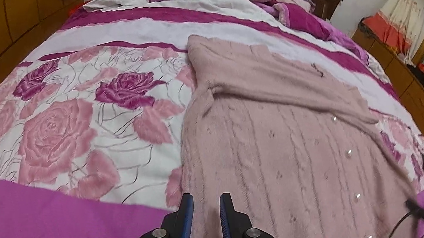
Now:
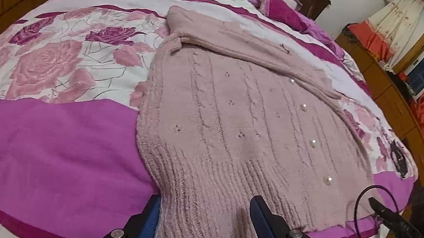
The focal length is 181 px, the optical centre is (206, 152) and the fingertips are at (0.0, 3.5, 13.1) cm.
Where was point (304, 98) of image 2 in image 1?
[347, 138]
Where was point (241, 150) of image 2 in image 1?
out of view
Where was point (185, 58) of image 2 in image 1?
[221, 118]
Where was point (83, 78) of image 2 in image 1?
[103, 167]
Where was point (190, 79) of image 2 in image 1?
[232, 152]
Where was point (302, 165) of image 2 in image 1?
[347, 231]
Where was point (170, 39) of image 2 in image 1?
[200, 95]
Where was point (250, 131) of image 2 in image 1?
[301, 210]
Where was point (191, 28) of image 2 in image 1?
[221, 72]
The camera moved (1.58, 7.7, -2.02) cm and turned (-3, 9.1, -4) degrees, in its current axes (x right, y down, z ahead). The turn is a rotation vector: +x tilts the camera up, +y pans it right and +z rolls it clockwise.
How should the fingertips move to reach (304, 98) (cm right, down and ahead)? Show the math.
Same point in image 1: (347, 138)
Lens distortion: too large to triangulate
Depth by eye ≈ 28.1 cm
Right of the camera ≈ 17.6 cm
Down from the camera ≈ -9.8 cm
Offset = (right, down, depth) - fingertips = (17.6, -9.8, 28.1) - (0.0, 3.5, 13.1) = (17.6, -13.3, 15.0) cm
If I closed now, would that point be between the fingertips? no
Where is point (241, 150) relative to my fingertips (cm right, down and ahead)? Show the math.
Same point in image 1: out of view, so can't triangulate
Depth by eye ≈ 16.9 cm
Right of the camera = (x - centre x) · depth / focal length = (241 - 206) · 16.9 / 181 = 3.3 cm
Down from the camera = (y - centre y) · depth / focal length = (150 - 152) · 16.9 / 181 = -0.2 cm
Offset = (right, down, depth) - fingertips = (3.3, -0.2, 16.9) - (0.0, 3.5, 13.1) = (3.3, -3.7, 3.8) cm
If I closed now, would that point be between the fingertips? no
